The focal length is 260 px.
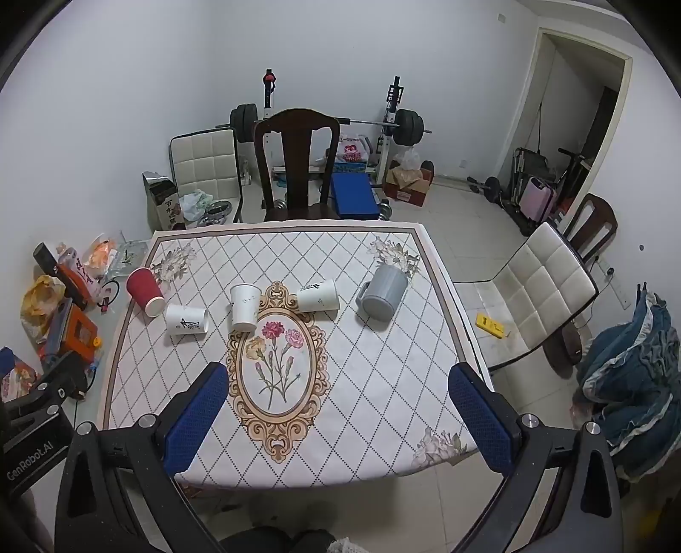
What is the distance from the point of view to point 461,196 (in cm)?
249.2

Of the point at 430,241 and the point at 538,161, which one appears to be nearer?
the point at 430,241

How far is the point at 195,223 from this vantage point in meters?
1.207

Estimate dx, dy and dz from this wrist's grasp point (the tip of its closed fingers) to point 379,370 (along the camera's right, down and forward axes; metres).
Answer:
(0.085, 0.134, 0.395)

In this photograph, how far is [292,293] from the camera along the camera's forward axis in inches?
24.67

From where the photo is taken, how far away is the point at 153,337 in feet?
1.668

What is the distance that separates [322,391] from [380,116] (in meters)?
2.337

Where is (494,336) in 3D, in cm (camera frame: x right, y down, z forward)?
(64.7, 19.9, 93.3)

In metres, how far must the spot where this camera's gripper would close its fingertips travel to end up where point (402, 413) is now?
0.419

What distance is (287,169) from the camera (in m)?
1.226

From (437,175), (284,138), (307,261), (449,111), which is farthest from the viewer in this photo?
(437,175)

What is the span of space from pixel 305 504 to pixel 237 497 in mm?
287

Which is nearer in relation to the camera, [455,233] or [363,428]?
[363,428]

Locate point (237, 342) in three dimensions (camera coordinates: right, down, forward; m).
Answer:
(-0.219, 0.117, 0.533)

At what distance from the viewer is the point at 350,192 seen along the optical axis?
1.820 metres

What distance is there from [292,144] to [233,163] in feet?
1.231

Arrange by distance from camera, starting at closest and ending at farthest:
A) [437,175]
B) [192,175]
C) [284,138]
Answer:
1. [284,138]
2. [192,175]
3. [437,175]

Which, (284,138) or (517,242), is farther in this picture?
(517,242)

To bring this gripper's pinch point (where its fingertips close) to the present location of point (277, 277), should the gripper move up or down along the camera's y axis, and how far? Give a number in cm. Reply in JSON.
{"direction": "up", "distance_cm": 6.6}

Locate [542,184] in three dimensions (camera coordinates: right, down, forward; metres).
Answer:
(2.101, -1.073, 1.924)

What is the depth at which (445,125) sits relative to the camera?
2.070m

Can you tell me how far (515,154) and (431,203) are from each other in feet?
4.492

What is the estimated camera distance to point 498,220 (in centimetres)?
231.3

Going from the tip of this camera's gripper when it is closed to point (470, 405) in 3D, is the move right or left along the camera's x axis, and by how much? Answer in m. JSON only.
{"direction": "right", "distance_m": 0.051}

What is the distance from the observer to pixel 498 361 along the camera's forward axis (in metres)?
0.869

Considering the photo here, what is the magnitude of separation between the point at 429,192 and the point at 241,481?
2698 mm

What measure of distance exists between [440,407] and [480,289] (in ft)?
2.629
